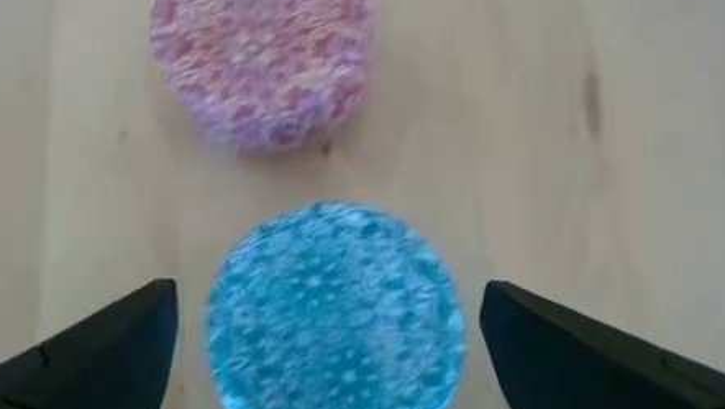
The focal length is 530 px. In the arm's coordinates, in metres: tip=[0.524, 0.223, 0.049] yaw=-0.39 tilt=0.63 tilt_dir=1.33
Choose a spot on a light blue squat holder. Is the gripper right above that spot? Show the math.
Light blue squat holder: at (337, 334)
Spot straight below the gripper: (338, 306)
Gap right in the image ≈ -0.001 m
Gap up in the image ≈ -0.006 m
Image right, in the arm's axes = (cos(yaw), sin(yaw)) = (cos(-0.39), sin(-0.39)) = (0.925, -0.380)
Image up, in the arm's axes = (-sin(yaw), cos(yaw)) = (0.380, 0.925)
Move = gap right × image right + gap up × image up = -0.001 × (0.925, -0.380) + (-0.006) × (0.380, 0.925) = (-0.003, -0.005) m
Target = tip + move = (0.524, 0.223) + (-0.003, -0.005) = (0.521, 0.218) m
Distance to move = √((-0.003)² + (-0.005)²) = 0.006 m
Lined up (within 0.02 m)? 0.006 < 0.02, so yes
